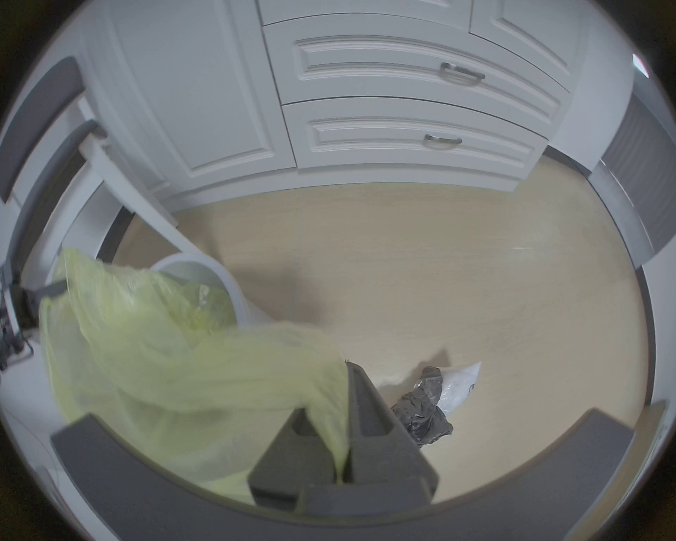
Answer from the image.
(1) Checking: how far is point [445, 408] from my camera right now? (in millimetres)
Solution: 223 mm
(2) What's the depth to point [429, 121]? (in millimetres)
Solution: 339 mm
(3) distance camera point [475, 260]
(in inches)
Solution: 15.9 in
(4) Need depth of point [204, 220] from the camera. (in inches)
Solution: 21.1 in
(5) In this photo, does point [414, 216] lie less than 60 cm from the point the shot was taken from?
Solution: yes
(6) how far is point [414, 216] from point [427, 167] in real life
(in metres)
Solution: 0.169 m
